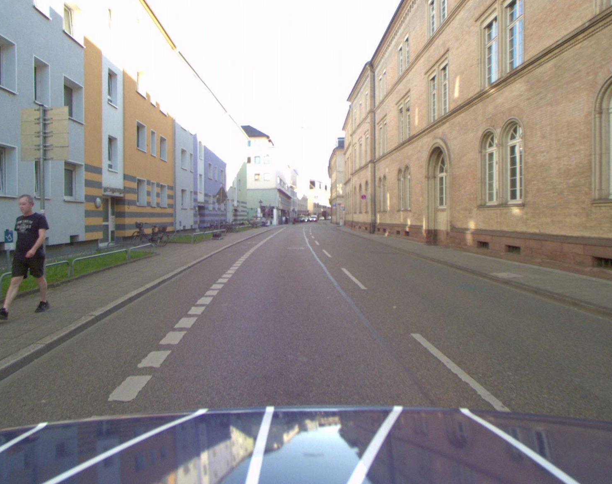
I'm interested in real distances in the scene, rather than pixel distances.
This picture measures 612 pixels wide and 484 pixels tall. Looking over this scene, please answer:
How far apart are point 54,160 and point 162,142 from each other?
16254 mm

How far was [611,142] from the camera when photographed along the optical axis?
909cm

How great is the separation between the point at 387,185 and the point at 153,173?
16373mm

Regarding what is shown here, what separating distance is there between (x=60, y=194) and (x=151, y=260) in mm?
3554

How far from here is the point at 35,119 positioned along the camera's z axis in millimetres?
6363

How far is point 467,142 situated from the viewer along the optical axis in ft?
50.8

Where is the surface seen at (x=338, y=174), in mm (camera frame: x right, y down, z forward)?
(5160, -11671, 65302)

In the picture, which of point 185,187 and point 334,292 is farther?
point 185,187

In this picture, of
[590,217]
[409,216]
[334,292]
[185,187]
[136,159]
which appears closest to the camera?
[334,292]

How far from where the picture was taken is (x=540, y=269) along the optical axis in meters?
11.2

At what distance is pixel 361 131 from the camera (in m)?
35.7

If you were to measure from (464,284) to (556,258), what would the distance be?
9.21ft

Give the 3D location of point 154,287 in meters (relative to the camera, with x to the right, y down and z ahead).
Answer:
(-3.51, 1.01, 8.40)

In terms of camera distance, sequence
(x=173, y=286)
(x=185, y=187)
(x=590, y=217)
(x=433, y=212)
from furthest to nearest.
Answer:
(x=185, y=187), (x=433, y=212), (x=590, y=217), (x=173, y=286)

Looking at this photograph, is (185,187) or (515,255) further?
(185,187)

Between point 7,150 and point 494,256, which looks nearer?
point 7,150

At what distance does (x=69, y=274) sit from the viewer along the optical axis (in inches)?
340

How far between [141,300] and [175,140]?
1809 centimetres

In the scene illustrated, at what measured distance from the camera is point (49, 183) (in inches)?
422

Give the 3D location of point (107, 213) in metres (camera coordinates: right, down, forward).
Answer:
(-8.59, -1.24, 15.39)

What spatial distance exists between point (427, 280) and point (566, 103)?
223 inches

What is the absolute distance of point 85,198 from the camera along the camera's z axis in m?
12.8

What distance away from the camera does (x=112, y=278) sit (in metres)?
9.15
